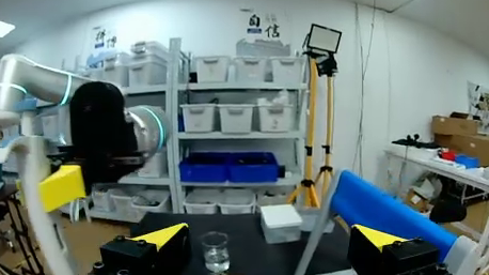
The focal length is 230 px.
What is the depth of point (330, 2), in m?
2.308
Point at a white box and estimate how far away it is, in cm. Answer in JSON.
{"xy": [235, 117], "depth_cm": 175.7}
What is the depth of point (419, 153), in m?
1.868
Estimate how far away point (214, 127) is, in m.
1.857
